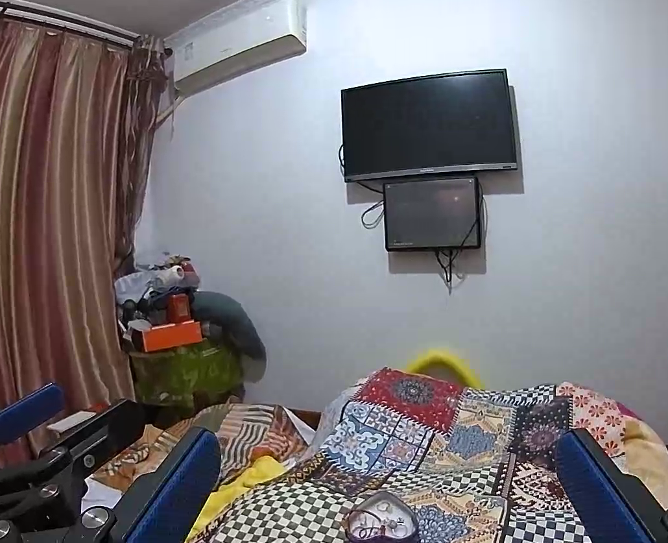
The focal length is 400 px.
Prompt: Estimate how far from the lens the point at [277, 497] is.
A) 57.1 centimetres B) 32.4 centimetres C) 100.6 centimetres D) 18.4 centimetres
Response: A

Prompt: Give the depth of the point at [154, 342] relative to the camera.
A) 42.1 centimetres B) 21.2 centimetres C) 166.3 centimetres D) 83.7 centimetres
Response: C

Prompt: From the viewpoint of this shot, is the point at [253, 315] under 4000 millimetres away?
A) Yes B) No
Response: A

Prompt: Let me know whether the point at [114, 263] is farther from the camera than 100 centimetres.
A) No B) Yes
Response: B

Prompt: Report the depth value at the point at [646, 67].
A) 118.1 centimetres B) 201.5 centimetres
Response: A

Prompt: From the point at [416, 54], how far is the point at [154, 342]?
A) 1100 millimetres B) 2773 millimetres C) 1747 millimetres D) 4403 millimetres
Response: C

